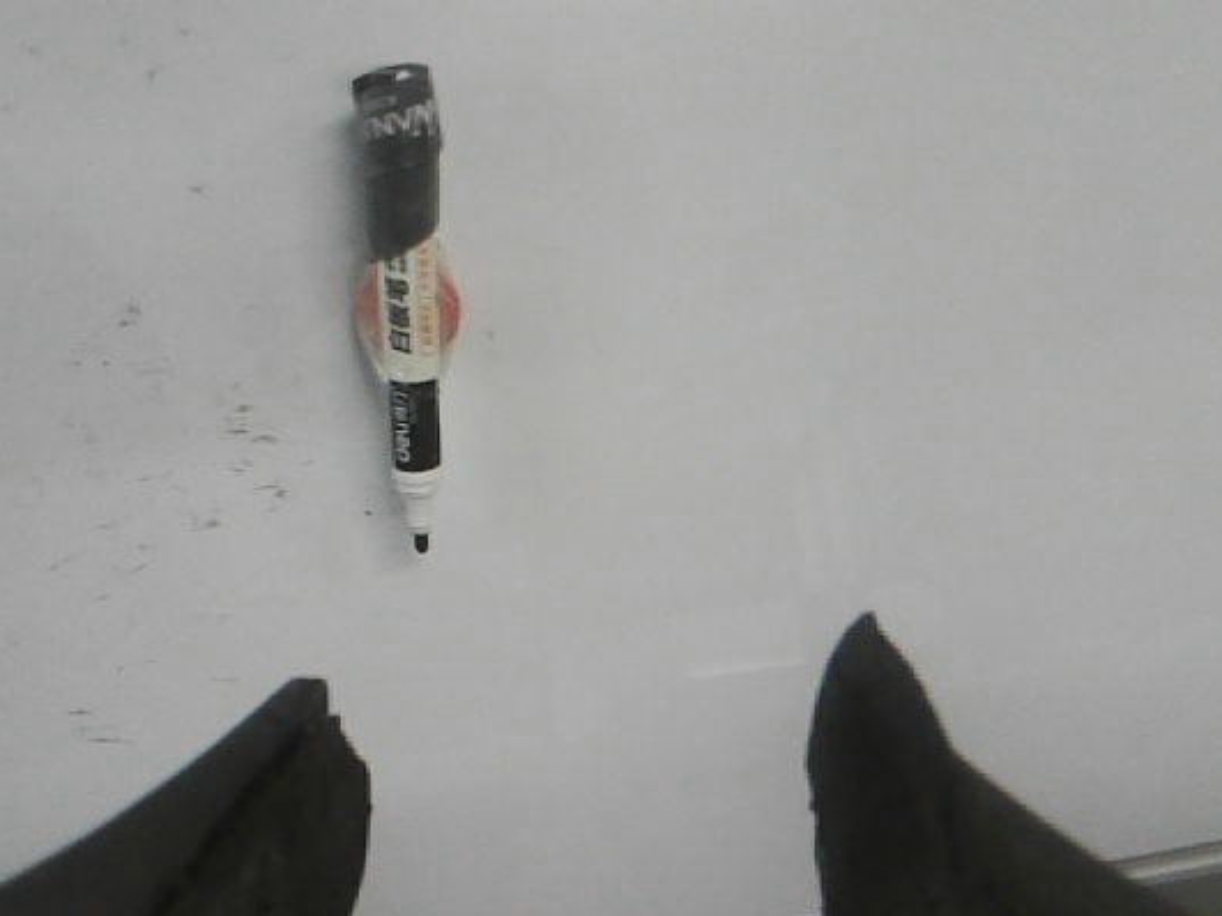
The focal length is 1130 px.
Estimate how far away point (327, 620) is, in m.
0.37
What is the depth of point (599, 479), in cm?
36.5
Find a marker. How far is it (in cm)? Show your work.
Pixel: (403, 300)
Edges: (401, 65), (415, 551)
Size in pixels = sqrt((415 - 401)^2 + (551 - 65)^2) = 486 px
True size ≈ 13.9 cm
Depth = focal length * true size / size in pixels = 1130 * 13.9 / 486 = 32.3 cm
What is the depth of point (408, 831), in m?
0.41
